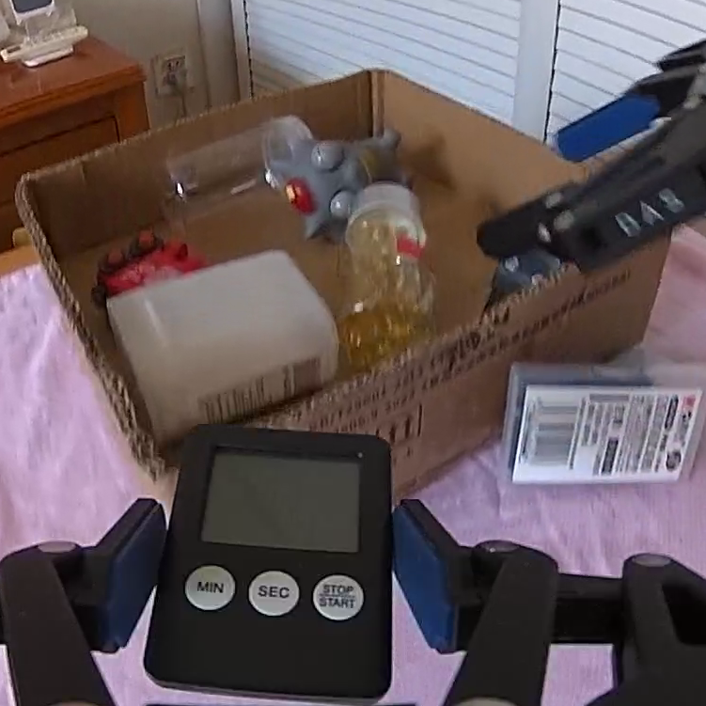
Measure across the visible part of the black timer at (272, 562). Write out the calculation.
Real size ≈ 4.4 cm
Edge pixels: (164, 554), (390, 571)
Size in the image = √((390 - 164)² + (571 - 554)²) = 227 px
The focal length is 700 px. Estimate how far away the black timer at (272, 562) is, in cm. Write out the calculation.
Depth = focal length · real size / size in the image = 700 · 4.4 / 227 = 13.6 cm
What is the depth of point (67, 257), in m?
0.41
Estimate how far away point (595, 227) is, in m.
0.19
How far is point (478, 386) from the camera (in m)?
0.26
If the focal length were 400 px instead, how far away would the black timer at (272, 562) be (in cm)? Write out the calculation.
Depth = focal length · real size / size in the image = 400 · 4.4 / 227 = 7.8 cm
